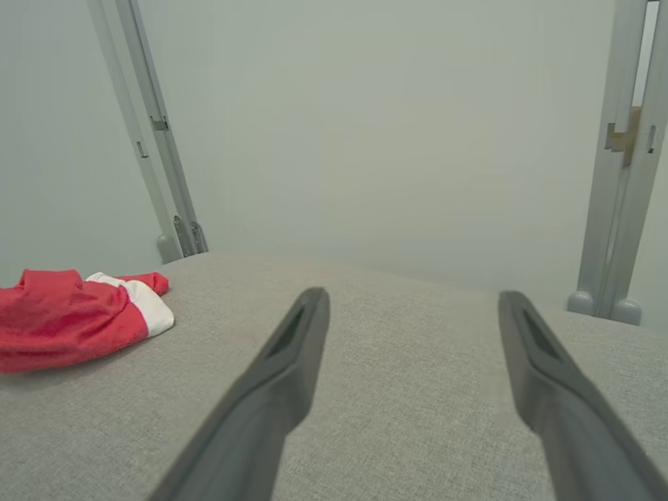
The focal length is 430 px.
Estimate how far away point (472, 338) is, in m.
0.375
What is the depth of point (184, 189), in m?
1.101
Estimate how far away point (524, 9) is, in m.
0.566
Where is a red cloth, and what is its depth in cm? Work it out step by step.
Position in the image: (53, 323)
Opposite edges: (48, 271), (61, 365)
Size in pixels = sqrt((61 - 48)^2 + (365 - 271)^2) = 95 px
Physical size: about 8.4 cm
Distance = focal length * physical size / size in pixels = 430 * 8.4 / 95 = 38.0 cm
